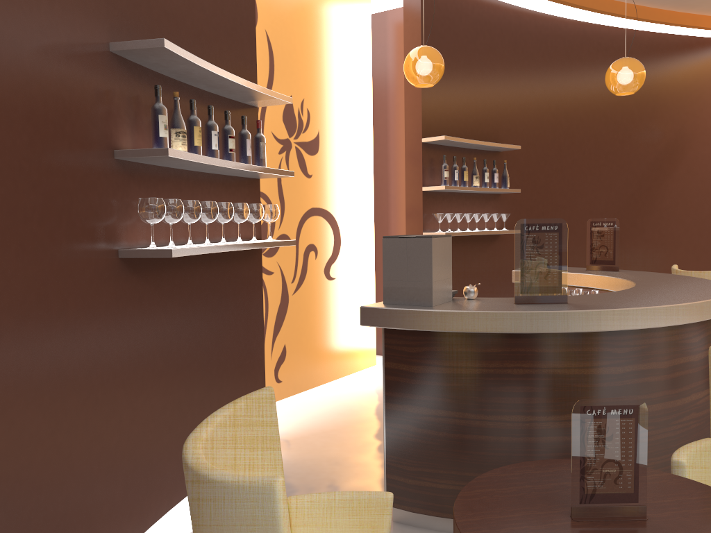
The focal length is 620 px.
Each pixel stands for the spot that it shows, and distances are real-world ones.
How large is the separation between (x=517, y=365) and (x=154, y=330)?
1706 mm

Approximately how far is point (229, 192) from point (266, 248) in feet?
5.02

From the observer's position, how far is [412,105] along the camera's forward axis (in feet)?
18.8

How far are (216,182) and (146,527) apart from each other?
70.9 inches

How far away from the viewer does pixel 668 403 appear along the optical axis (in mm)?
2989

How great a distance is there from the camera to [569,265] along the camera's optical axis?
7.25m

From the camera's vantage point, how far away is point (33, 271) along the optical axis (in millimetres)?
2084

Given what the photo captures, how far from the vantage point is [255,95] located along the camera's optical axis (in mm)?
3505

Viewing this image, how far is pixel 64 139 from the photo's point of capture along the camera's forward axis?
2270 millimetres

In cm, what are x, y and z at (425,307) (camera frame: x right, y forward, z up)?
(33, 292, -20)

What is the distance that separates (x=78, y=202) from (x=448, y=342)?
5.57 ft

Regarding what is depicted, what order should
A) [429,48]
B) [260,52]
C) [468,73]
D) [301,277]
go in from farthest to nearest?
[468,73] → [301,277] → [260,52] → [429,48]

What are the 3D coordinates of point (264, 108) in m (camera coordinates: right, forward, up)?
(-0.75, 5.03, 1.29)

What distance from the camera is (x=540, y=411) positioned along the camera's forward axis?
284 cm

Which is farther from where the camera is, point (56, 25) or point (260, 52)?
point (260, 52)

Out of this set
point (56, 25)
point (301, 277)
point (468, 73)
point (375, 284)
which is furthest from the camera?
point (375, 284)

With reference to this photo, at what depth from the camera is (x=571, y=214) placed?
23.7ft

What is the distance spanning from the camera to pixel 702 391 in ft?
10.3

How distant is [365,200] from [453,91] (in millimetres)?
1371

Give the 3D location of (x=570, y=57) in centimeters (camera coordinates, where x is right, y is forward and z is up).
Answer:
(247, 707, 240)

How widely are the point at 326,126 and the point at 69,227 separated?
12.2 ft

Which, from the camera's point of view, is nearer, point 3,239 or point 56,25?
point 3,239

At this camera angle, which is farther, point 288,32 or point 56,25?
point 288,32
